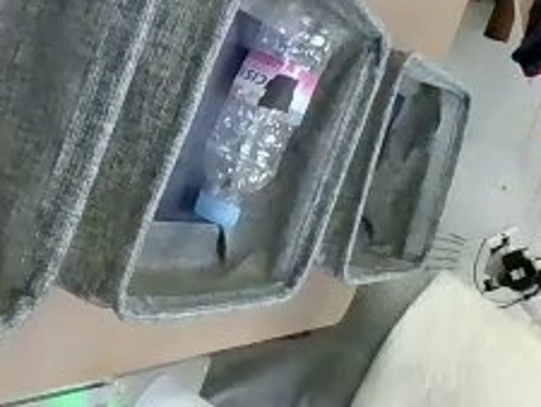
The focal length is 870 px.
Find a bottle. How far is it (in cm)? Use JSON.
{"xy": [277, 78], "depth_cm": 58.0}
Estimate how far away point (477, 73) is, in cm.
373.1
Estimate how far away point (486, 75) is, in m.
3.72
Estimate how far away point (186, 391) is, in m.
1.05
